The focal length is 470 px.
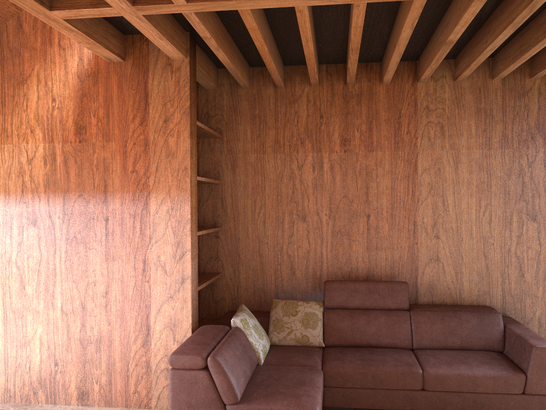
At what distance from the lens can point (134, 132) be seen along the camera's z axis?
311 cm

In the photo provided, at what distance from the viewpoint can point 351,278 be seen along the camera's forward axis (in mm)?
3792

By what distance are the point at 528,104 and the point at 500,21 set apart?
1.20m

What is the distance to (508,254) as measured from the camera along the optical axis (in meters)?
3.65

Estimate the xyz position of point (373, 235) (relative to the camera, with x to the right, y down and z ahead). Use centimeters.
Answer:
(74, 22, 377)

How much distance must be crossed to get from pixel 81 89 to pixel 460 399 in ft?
10.3

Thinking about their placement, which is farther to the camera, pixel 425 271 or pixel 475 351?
pixel 425 271

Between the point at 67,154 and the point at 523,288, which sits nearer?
the point at 67,154

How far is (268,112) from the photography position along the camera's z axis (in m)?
3.86

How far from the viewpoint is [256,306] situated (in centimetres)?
388

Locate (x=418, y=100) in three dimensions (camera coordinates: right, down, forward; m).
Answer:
(1.09, -0.84, 3.72)

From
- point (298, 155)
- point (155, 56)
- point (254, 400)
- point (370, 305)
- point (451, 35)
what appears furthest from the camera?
point (298, 155)

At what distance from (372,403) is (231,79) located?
2.65m

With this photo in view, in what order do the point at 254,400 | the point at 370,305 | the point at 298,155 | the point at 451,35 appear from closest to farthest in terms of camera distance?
1. the point at 254,400
2. the point at 451,35
3. the point at 370,305
4. the point at 298,155

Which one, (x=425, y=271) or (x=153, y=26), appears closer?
(x=153, y=26)

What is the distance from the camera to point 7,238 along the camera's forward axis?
10.6 feet

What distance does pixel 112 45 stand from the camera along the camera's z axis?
294 cm

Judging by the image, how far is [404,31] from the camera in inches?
103

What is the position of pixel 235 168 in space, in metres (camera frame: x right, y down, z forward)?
(-0.37, -0.32, 3.89)

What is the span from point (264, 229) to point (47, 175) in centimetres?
164

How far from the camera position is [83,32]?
2.61 m

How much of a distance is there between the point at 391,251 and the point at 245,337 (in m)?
1.41

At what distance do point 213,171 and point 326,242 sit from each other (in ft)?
3.61
